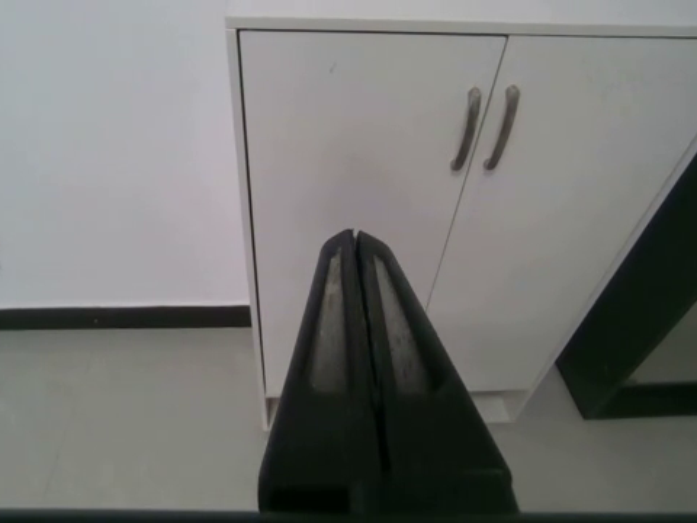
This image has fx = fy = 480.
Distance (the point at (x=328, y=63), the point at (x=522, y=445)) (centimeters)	86
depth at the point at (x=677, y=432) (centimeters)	105
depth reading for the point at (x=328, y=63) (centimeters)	44
